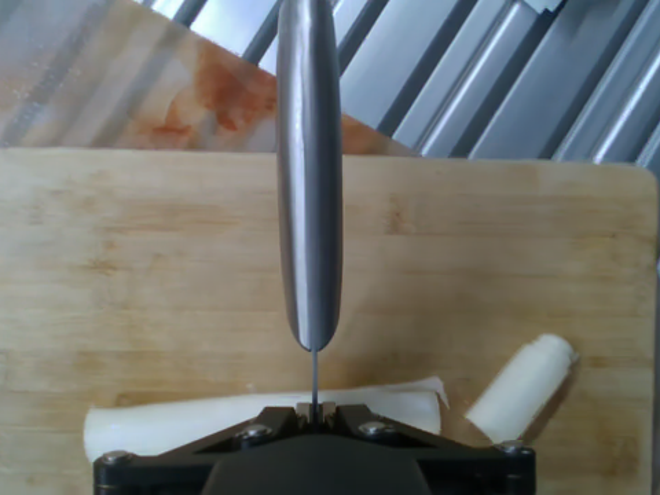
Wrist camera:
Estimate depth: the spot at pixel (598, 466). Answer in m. It's 0.309m away.
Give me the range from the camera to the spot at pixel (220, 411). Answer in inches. Roughly 11.3in.
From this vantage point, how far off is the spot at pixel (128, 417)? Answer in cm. I'd say 28.8cm.
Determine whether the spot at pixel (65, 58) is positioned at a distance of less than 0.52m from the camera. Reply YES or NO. YES
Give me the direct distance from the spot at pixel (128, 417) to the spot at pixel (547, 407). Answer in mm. My estimate is 201mm.
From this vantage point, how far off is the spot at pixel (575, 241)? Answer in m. 0.309m from the camera.
